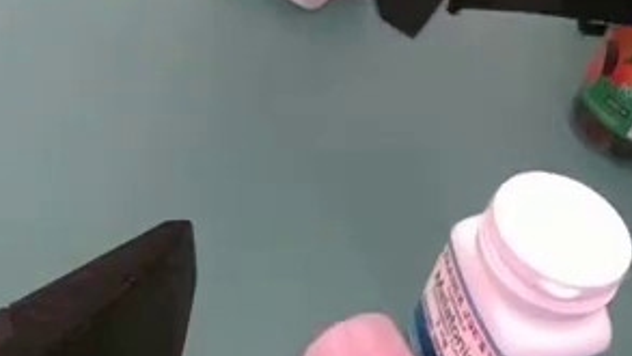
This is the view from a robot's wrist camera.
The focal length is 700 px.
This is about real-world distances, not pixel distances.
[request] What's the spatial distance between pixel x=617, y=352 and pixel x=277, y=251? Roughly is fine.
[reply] 13 cm
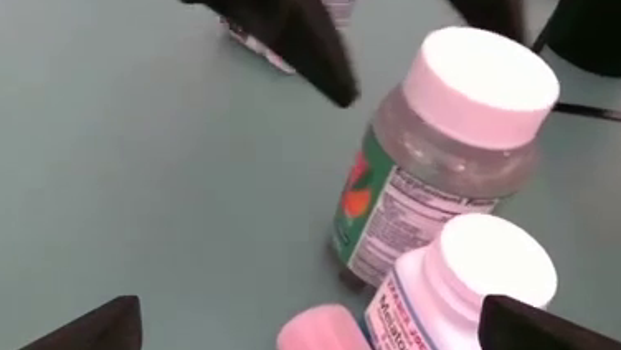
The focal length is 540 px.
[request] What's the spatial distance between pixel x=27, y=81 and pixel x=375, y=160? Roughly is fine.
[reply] 22 cm
